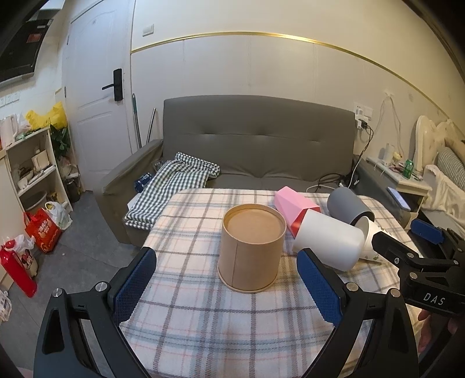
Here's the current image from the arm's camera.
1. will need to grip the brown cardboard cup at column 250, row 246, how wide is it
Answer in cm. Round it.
It measures about 7 cm.
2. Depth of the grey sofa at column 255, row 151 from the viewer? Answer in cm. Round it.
It's about 94 cm away.
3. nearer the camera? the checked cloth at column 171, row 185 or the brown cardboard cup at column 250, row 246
I'd say the brown cardboard cup.
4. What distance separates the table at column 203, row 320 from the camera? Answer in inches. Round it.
Roughly 7 in from the viewpoint.
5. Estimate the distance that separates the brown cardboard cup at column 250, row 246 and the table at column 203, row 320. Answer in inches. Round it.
Looks like 4 in.
